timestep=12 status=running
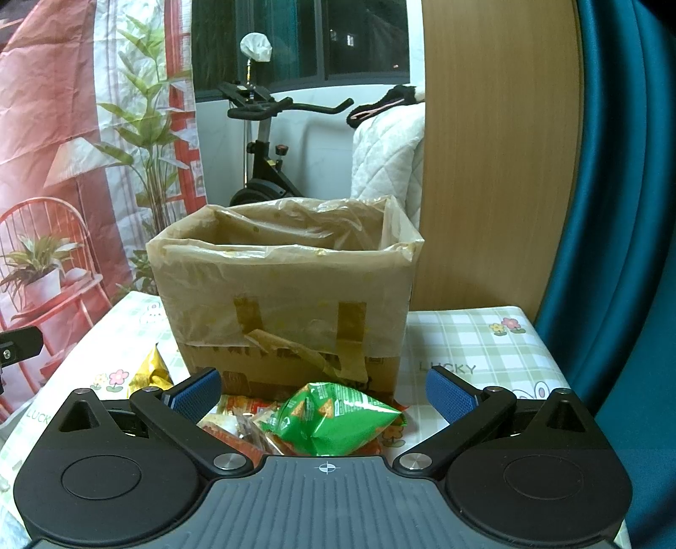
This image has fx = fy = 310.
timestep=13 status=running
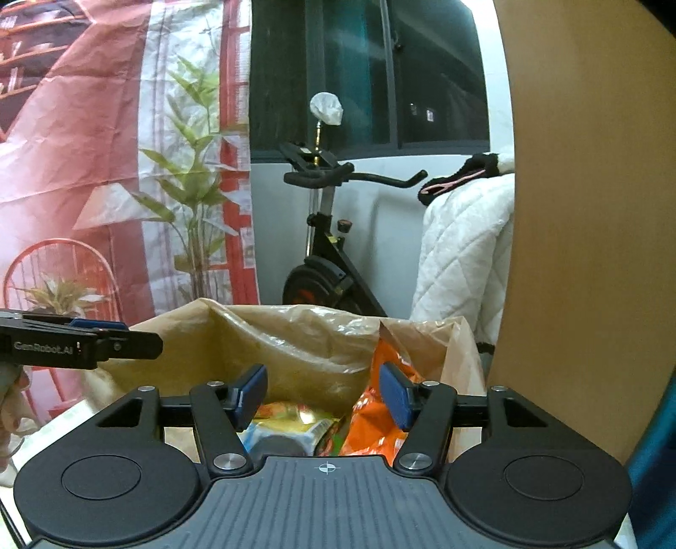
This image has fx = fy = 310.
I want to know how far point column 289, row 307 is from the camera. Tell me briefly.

The depth is 34.4 centimetres.

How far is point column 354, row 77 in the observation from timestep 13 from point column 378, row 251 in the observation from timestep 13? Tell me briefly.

Roughly 97.4 centimetres.

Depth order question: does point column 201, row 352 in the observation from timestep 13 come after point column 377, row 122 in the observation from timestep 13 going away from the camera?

no

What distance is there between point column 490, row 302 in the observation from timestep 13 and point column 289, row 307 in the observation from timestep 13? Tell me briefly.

That's roughly 45.7 centimetres.

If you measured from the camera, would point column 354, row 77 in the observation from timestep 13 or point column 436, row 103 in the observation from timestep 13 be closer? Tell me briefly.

Point column 436, row 103 in the observation from timestep 13, it seems.

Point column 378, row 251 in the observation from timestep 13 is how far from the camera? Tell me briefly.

I'd say 137.3 centimetres.

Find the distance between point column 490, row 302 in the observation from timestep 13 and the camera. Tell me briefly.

The camera is 59.6 centimetres from point column 490, row 302 in the observation from timestep 13.

